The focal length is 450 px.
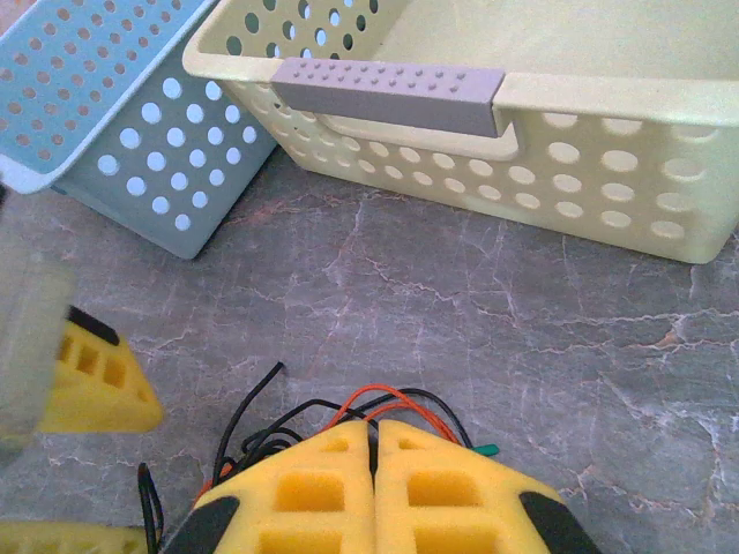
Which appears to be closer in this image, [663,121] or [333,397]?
[663,121]

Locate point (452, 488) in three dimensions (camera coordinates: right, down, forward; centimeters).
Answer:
(1.3, 3.5, 7.3)

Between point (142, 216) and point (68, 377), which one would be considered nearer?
point (68, 377)

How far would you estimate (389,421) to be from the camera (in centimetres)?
9.0

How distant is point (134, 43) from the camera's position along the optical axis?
0.358 meters

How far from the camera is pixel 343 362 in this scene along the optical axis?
184mm

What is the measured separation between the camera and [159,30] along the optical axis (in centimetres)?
36.9

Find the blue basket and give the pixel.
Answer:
(116,104)

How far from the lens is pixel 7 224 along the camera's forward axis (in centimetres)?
36.0

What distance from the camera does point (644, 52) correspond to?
19.3 centimetres

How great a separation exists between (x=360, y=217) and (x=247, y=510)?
16.7 centimetres

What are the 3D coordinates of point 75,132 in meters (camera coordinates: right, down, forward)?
(-0.230, -0.109, 0.345)

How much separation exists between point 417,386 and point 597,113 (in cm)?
11.0

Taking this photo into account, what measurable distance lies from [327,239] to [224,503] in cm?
16.4

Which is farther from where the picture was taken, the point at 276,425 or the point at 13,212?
the point at 13,212

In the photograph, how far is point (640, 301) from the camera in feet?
0.497

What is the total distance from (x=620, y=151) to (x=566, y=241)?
61 millimetres

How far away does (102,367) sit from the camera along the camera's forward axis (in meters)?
0.156
